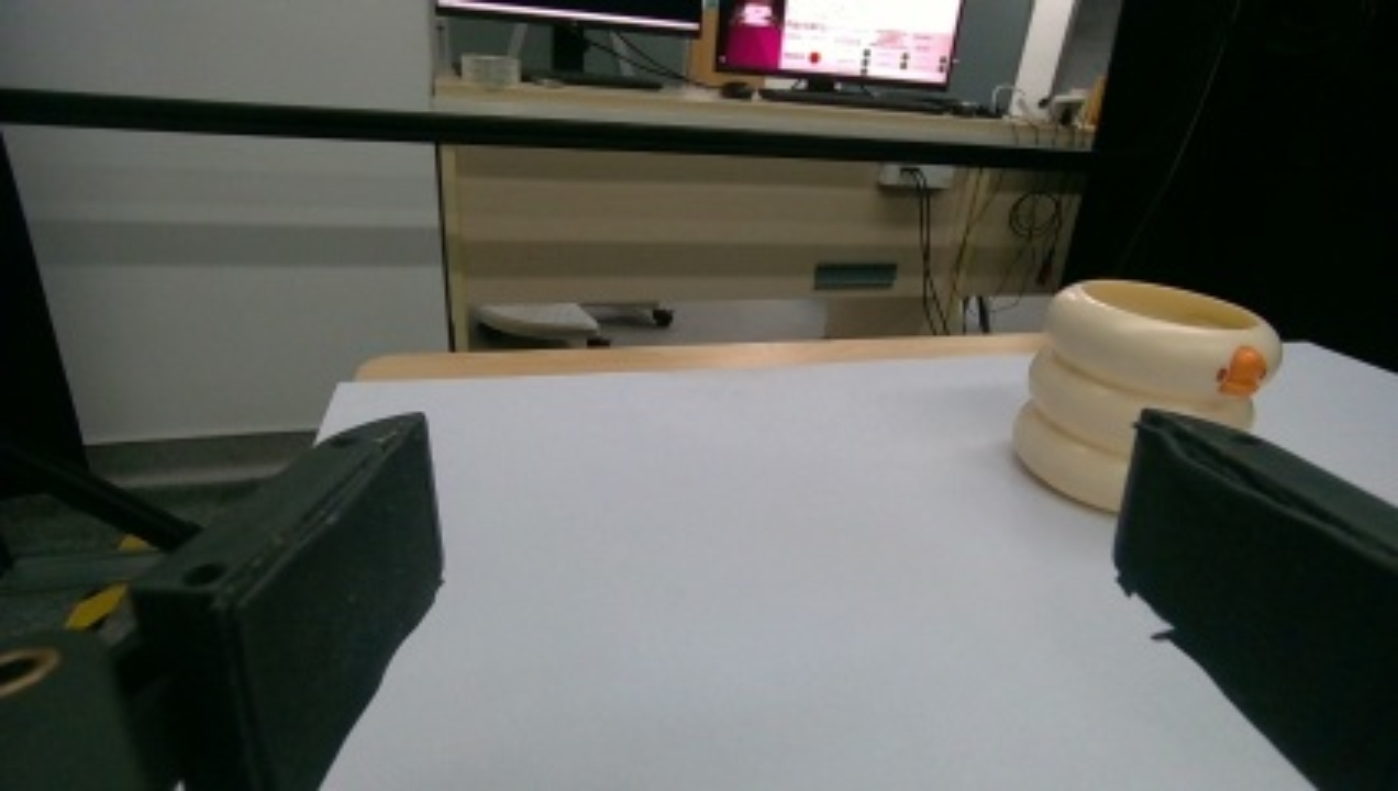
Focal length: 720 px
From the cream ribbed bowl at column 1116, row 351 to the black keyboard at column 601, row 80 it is 143 centimeters.
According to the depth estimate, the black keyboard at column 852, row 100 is 168 centimeters from the camera.
